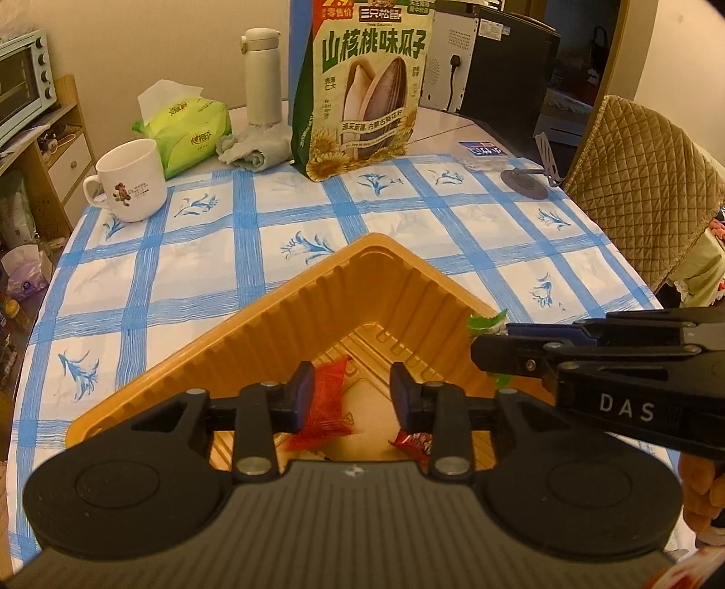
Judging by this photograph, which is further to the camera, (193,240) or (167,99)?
(167,99)

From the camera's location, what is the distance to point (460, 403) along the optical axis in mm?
86

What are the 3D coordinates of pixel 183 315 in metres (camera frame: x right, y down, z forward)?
(-0.151, 0.026, 0.273)

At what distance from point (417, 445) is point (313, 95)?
13.79 inches

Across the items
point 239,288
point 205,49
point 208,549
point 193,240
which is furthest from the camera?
point 205,49

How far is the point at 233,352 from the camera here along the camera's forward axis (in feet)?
0.649

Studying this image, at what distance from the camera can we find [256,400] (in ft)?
0.289

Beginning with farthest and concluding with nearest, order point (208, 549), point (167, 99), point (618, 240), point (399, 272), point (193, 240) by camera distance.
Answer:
point (618, 240) → point (167, 99) → point (193, 240) → point (399, 272) → point (208, 549)

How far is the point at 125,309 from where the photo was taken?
0.270 m

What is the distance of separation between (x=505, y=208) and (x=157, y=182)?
0.457 metres

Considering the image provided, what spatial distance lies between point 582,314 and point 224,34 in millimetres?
1123

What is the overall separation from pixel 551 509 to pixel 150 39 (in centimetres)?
122.4

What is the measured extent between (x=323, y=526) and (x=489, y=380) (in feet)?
0.693

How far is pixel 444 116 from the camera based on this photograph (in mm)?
665

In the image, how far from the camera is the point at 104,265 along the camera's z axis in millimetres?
305

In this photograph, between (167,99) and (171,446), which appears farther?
(167,99)

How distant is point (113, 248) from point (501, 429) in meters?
0.415

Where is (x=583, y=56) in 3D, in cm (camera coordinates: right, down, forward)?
(295.5, -295.7, 279.5)

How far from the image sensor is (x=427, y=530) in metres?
0.043

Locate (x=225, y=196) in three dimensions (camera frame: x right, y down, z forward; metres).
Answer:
(-0.161, -0.113, 0.395)

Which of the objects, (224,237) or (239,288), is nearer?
(239,288)

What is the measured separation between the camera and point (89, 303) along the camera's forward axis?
26.8 cm

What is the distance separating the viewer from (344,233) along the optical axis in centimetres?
36.2
